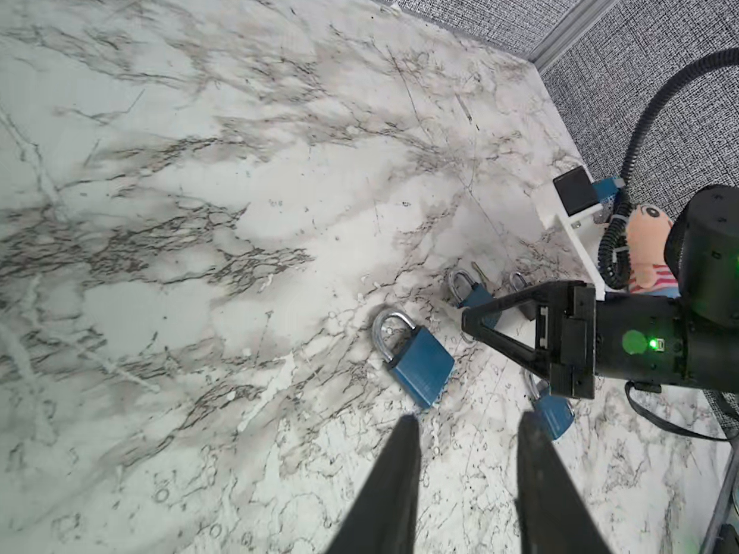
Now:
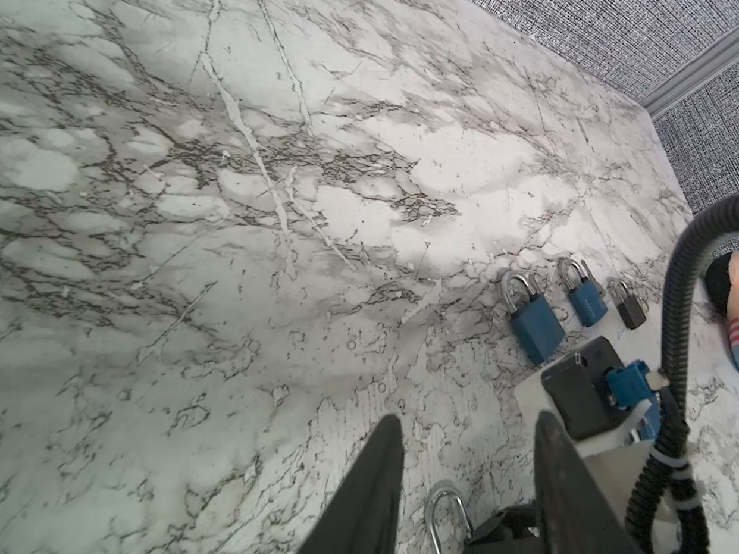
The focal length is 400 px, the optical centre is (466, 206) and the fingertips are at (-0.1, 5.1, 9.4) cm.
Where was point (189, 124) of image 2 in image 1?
out of view
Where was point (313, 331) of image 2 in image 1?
[95, 503]
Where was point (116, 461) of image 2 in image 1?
out of view
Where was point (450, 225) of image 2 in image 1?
[300, 277]
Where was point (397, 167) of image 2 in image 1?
[214, 225]
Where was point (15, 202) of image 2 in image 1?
out of view
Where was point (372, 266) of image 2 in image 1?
[186, 374]
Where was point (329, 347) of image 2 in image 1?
[125, 513]
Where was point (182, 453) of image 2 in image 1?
out of view
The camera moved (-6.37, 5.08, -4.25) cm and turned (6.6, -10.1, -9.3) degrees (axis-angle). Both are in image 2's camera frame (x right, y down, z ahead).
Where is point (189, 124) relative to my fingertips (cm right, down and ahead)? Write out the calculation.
Match in image 1: out of view, so can't triangulate
Depth ≈ 24.3 cm
Right of the camera ≈ -16.9 cm
Down from the camera ≈ -4.7 cm
From the fingertips = (right, down, depth) - fingertips = (-16.9, -4.7, 24.3) - (-0.1, 5.1, 9.4) = (-16.8, -9.8, 14.9) cm
Would closing now pinch that exact spot? no
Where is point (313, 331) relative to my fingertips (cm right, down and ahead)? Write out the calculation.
Match in image 1: (95, 503)
Lens distortion: small
Corrected for the turn = (95, 503) rotated by (-6.6, 10.1, 9.3) degrees = (145, 473)
Shift in x = 145 - 313 = -168 px
Pixels from centre = 145 - 466 = -321 px
Depth = (focal length × move right - pixels from centre × move ahead) / shift = (400 × (-6.37) - (-321) × (-4.25)) / (-168) = (-2548 - 1364.25) / (-168) = -3912.25 / (-168) = 23.3 cm
Right of the camera ≈ -8.9 cm
Down from the camera ≈ 6.8 cm
From the fingertips = (right, down, depth) - fingertips = (-8.9, 6.8, 23.3) - (-0.1, 5.1, 9.4) = (-8.8, 1.7, 13.9) cm
Would closing now pinch that exact spot? no
